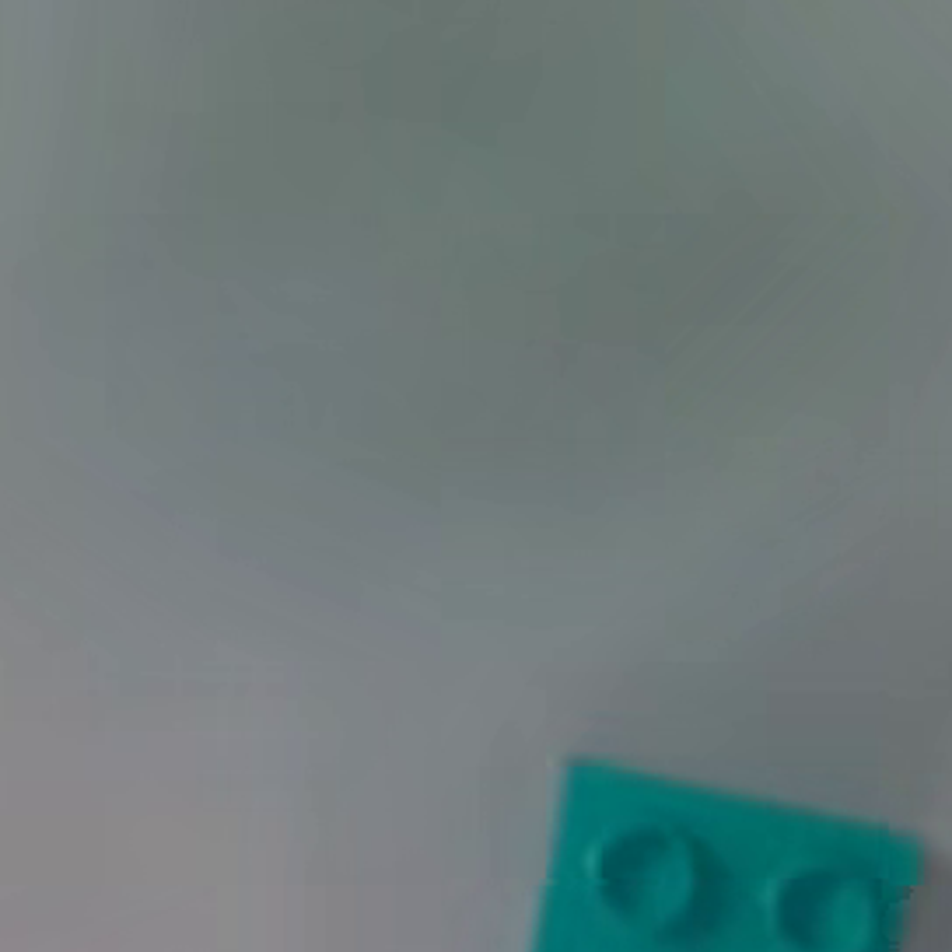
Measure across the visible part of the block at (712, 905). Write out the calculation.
Real span ≈ 3.2 cm
Endpoints: (551, 877), (899, 938)
Apparent span = √((899 - 551)² + (938 - 877)²) = 353 px
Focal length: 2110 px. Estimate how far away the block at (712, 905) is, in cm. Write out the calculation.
Depth = focal length × real span / apparent span = 2110 × 3.2 / 353 = 19.1 cm
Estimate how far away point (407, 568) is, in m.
0.205
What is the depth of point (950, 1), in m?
0.219
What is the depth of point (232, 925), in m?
0.197
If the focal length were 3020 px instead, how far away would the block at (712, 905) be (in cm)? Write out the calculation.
Depth = focal length × real span / apparent span = 3020 × 3.2 / 353 = 27.4 cm
